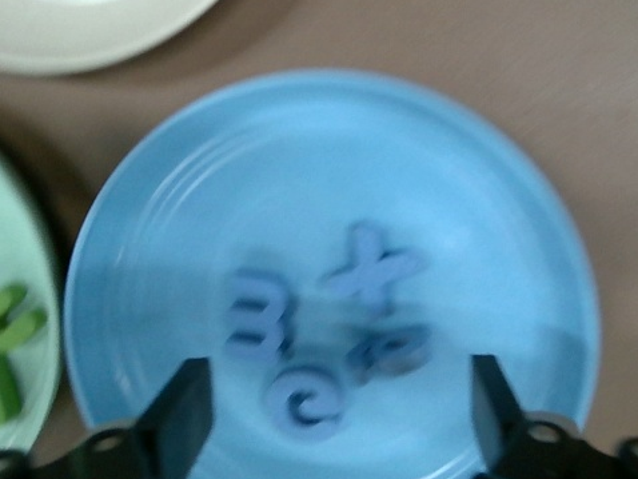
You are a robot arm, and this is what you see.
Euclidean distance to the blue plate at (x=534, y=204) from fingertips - 8.8cm
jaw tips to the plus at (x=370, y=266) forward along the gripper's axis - 4.0cm
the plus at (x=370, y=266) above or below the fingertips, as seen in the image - above
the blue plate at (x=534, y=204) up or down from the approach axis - up
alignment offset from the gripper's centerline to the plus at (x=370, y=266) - 0.9cm to the right, 2.2cm up
